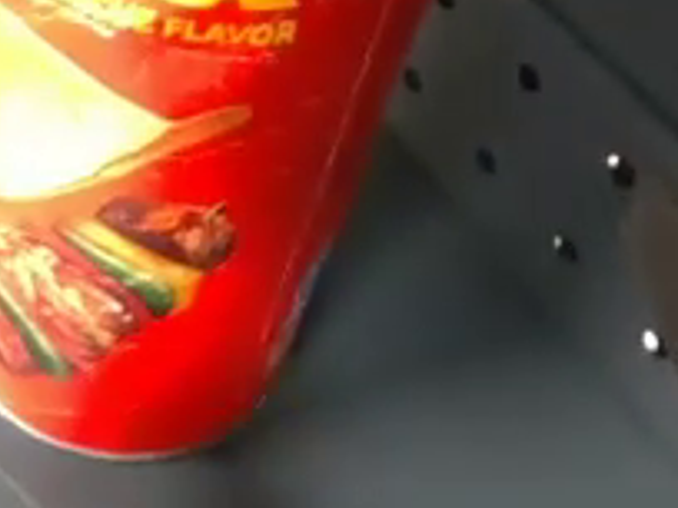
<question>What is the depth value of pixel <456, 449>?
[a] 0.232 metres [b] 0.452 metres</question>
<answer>[a]</answer>
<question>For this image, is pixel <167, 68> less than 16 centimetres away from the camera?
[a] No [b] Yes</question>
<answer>[b]</answer>
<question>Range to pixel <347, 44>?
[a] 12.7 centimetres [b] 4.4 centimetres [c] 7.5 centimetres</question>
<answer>[a]</answer>
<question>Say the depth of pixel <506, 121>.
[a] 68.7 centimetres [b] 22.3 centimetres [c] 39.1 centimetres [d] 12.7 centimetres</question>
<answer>[b]</answer>
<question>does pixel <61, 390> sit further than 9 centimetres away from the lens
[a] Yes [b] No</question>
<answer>[a]</answer>
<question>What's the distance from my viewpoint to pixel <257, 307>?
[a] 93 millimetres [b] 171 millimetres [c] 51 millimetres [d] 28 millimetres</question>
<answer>[b]</answer>
